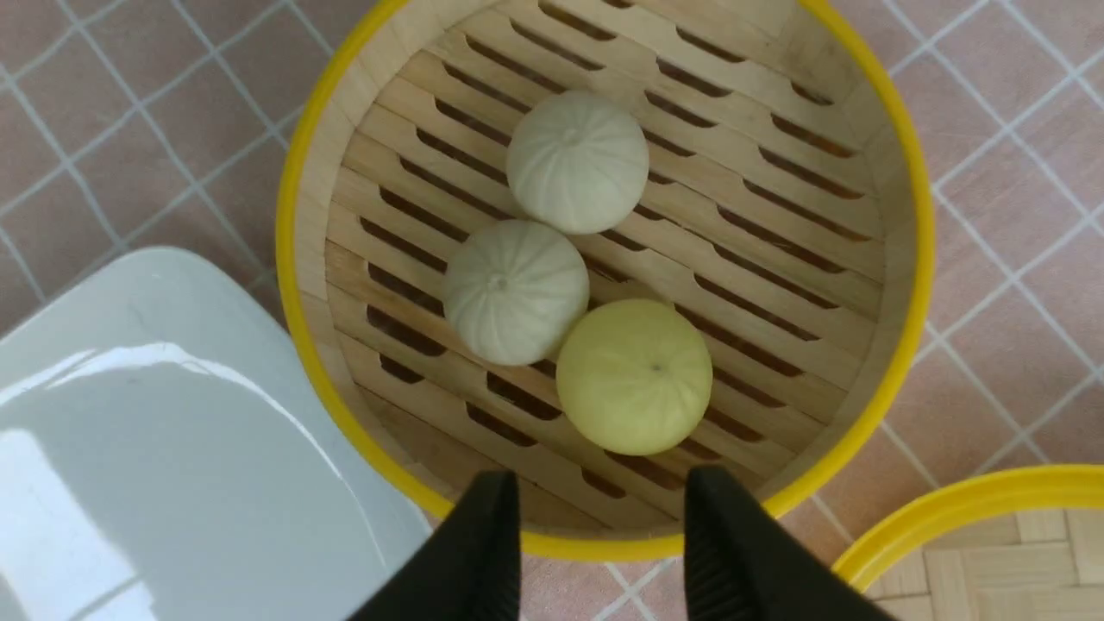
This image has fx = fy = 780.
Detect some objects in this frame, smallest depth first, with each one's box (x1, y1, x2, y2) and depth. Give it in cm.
- round bamboo steamer basket: [835, 466, 1104, 621]; 28.6 cm
- round bamboo steamer basket: [277, 0, 934, 561]; 30.0 cm
- white plate: [0, 248, 429, 621]; 32.3 cm

